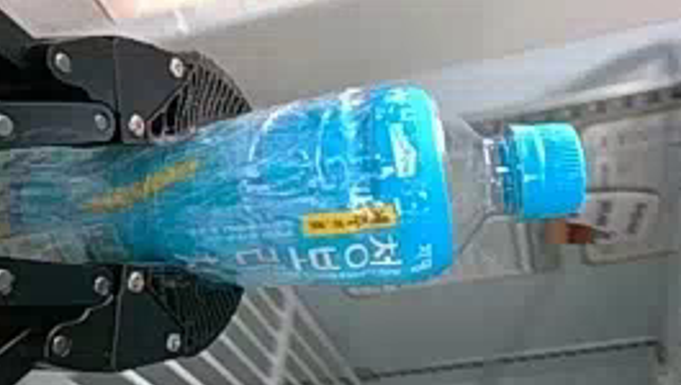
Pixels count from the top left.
**Question:** Could you tell me how far apart the point at 494,60 and the point at 245,88 really are? Answer in inches.
**Answer:** 5.1 inches

**Question:** Depth reading at the point at 597,337? Answer in inches.
**Answer:** 17.9 inches

**Question:** Does the camera see the point at 522,340 at a greater distance than the point at 461,178? Yes or no?
**Answer:** yes

**Question:** How far from the point at 312,337 is the point at 39,316? Answer in inches.
**Answer:** 13.4 inches

**Question:** Less than 10 inches between the lens and the point at 312,337? Yes or no?
**Answer:** no

**Question:** What depth does the camera see the point at 245,88 at? Answer in inches.
**Answer:** 12.0 inches

**Question:** I'm trying to figure out if the point at 494,60 or the point at 39,316 is closer to the camera. Which?
**Answer:** the point at 39,316

